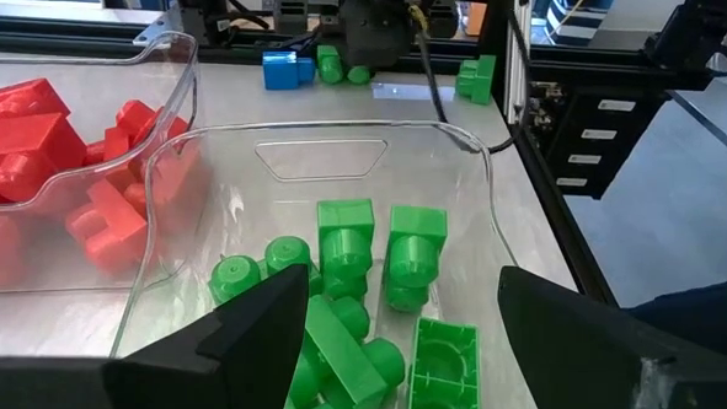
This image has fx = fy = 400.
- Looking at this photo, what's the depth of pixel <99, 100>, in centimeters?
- 34.7 cm
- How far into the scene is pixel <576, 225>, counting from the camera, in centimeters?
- 33.0 cm
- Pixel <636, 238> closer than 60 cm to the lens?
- No
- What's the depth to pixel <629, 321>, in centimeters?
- 7.1 cm
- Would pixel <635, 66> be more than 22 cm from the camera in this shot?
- Yes
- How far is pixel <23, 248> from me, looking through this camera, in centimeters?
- 22.0 cm
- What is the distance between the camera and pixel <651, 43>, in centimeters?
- 50.7 cm
